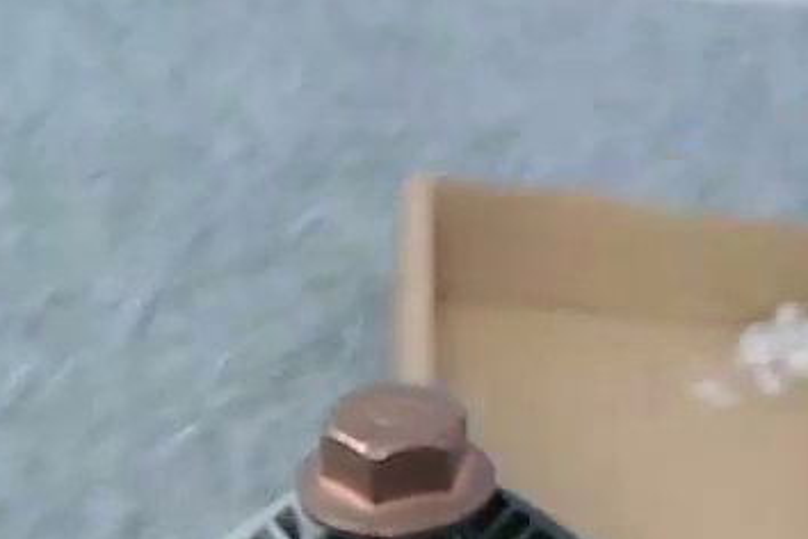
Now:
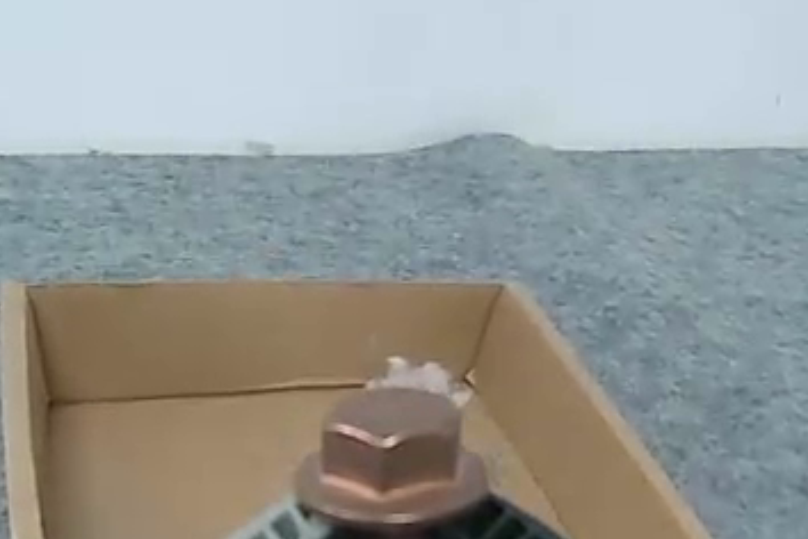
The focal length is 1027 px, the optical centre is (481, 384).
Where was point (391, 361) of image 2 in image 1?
[781, 309]
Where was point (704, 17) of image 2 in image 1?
out of view
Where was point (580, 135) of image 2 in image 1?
out of view
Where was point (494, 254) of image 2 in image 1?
out of view
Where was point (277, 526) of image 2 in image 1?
on the gripper
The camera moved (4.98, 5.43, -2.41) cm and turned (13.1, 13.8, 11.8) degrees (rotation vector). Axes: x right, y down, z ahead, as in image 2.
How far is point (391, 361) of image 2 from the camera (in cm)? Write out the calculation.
Match in image 1: (781, 309)
Lens distortion: small
With the camera's turn undone = (781, 309) rotated by (-13.1, -13.8, -11.8) degrees = (530, 510)
Parallax in y = 510 - 361 = 149 px
Pixels from centre = 510 - 384 = 126 px
Depth = (focal length * move down - pixels from centre * move ahead) / parallax = (1027 * 5.43 - 126 * (-2.41)) / 149 = (5576.61 - (-303.66)) / 149 = 5880.27 / 149 = 39.5 cm
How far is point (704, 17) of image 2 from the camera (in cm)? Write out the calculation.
Match in image 1: out of view, so can't triangulate
Estimated depth: about 62.8 cm
